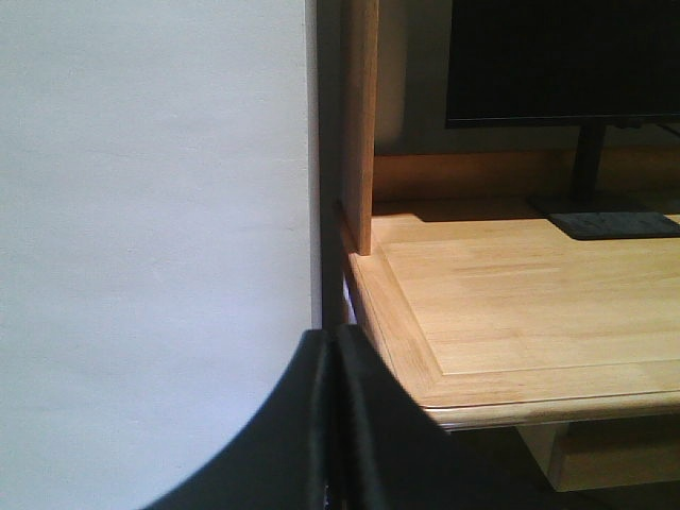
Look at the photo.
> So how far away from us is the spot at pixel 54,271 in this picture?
Roughly 698 millimetres.
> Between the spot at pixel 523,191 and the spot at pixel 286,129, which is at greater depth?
The spot at pixel 523,191.
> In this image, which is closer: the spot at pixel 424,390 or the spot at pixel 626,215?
The spot at pixel 424,390.
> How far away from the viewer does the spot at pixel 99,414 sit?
Roughly 782 millimetres.
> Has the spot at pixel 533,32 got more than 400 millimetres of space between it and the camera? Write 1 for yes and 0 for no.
1
